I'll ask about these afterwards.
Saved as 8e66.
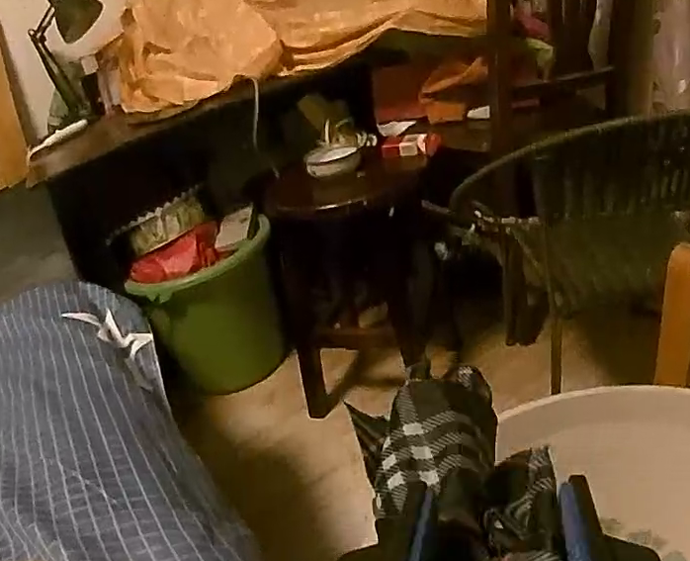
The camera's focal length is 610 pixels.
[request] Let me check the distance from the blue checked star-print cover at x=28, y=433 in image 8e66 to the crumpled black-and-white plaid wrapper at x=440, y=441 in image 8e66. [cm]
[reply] 42.7 cm
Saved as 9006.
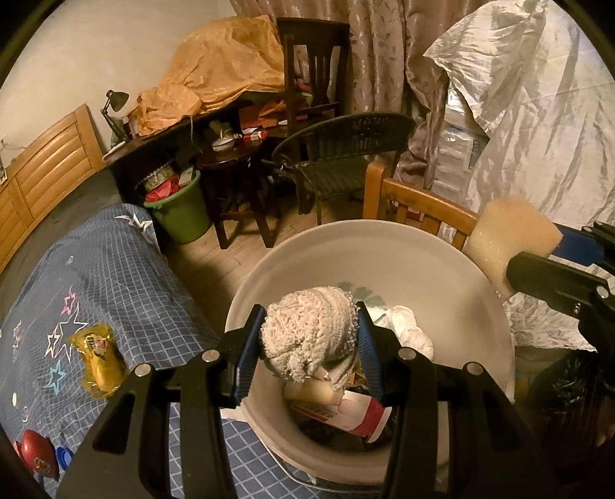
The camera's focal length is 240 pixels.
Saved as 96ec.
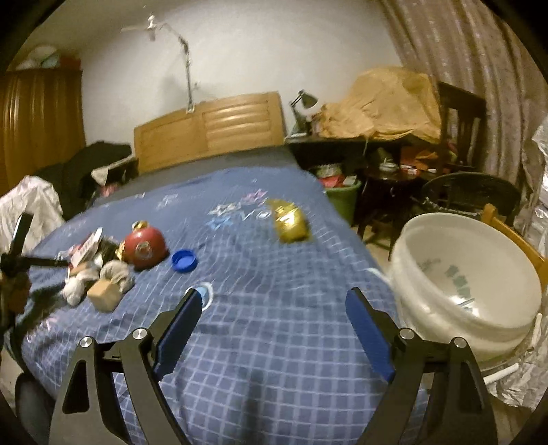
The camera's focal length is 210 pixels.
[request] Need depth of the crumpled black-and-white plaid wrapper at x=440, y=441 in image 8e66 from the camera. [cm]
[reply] 15.0 cm
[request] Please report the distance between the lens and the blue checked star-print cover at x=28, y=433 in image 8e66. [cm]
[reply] 44.8 cm
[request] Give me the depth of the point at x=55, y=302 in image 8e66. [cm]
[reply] 73.8 cm
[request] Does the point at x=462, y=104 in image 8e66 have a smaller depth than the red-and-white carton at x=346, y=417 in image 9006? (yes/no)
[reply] no
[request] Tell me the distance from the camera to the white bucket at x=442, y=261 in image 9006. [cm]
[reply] 23.1 cm
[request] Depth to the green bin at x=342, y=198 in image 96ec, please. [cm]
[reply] 124.8 cm
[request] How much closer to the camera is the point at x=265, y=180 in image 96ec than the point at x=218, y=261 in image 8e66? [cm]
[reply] 53.8 cm
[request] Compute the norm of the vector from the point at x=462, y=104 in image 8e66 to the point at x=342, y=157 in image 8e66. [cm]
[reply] 37.3 cm
